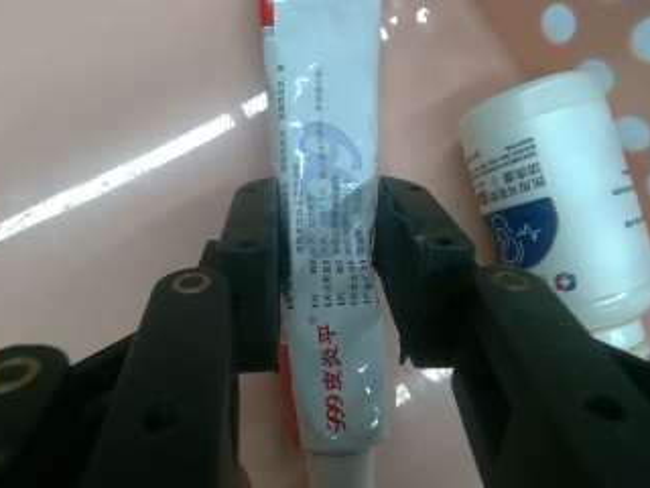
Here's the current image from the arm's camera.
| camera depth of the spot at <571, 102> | 9.2 centimetres |
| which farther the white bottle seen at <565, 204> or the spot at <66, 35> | The spot at <66, 35> |
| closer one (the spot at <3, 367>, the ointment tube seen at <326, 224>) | The spot at <3, 367> |
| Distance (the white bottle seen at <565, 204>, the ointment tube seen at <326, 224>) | 5.0 centimetres |
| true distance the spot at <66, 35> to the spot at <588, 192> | 13.2 centimetres |
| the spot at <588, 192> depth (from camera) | 9.2 centimetres |
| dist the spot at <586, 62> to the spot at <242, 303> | 9.5 centimetres |
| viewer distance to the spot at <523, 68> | 12.0 centimetres |
